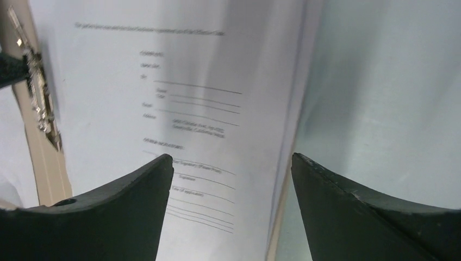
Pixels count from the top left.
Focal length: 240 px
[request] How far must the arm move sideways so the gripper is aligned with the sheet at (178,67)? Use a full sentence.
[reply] In the left-right direction, the sheet at (178,67) is displaced from the claw by 3.8 cm to the left.
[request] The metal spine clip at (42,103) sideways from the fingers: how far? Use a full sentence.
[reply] Relative to the jaws, the side-to-side position of the metal spine clip at (42,103) is 17.2 cm to the left.
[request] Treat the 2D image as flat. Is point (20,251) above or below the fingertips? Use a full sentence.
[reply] Point (20,251) appears below the fingertips in the 2D image.
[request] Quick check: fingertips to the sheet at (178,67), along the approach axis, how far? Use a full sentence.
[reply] The forward offset of the sheet at (178,67) from the gripper's fingertips along the approach axis is 6.3 cm.
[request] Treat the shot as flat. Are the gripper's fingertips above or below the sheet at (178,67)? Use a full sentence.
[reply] The gripper's fingertips appear below the sheet at (178,67) in the shot.
